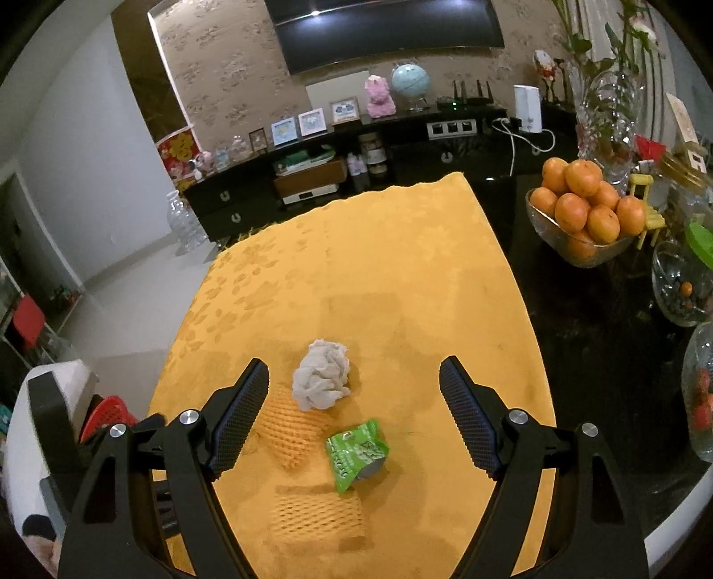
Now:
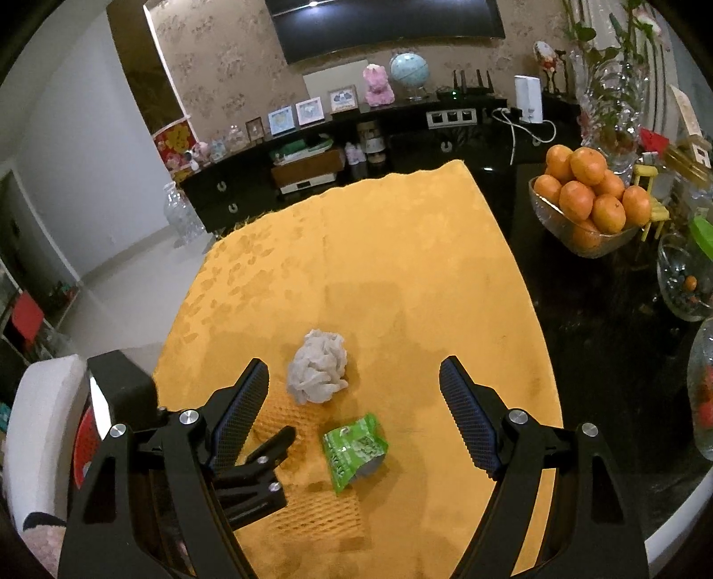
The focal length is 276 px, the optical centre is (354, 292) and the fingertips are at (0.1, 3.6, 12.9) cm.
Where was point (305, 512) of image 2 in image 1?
[308, 513]
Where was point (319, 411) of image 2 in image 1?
[323, 417]
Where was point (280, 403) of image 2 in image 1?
[285, 409]
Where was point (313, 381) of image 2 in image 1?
[318, 388]
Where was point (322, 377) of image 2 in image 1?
[326, 384]
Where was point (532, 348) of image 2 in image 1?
[528, 356]
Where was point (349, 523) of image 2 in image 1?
[351, 523]
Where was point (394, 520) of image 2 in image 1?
[394, 521]
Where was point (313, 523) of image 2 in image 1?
[316, 523]
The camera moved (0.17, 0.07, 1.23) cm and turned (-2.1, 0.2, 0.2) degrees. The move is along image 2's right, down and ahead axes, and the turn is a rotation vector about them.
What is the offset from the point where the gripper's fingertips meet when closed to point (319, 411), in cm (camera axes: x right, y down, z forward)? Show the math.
In image 1: (323, 417)
Lens distortion: small
Corrected for the turn = (323, 417) rotated by (2.1, -0.2, -0.2) degrees = (323, 405)
Parallax in y = 405 − 411 = -6 px, too small to triangulate
Estimated depth ≈ 23.3 cm
Right of the camera ≈ -3.2 cm
Down from the camera ≈ 10.8 cm
From the fingertips = (right, down, depth) − fingertips = (-3.2, 10.8, 23.3) − (0.1, 3.6, 12.9) = (-3.3, 7.2, 10.4) cm
Would the fingertips close on that exact spot? no
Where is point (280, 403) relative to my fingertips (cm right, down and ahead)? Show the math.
In image 1: (285, 409)
Lens distortion: small
Corrected for the turn = (285, 409) rotated by (2.1, -0.2, -0.2) degrees = (285, 398)
Parallax in x = 285 − 280 = 5 px, too small to triangulate
Estimated depth ≈ 23.8 cm
Right of the camera ≈ -6.9 cm
Down from the camera ≈ 10.4 cm
From the fingertips = (right, down, depth) − fingertips = (-6.9, 10.4, 23.8) − (0.1, 3.6, 12.9) = (-7.0, 6.8, 10.9) cm
Would the fingertips close on that exact spot? no
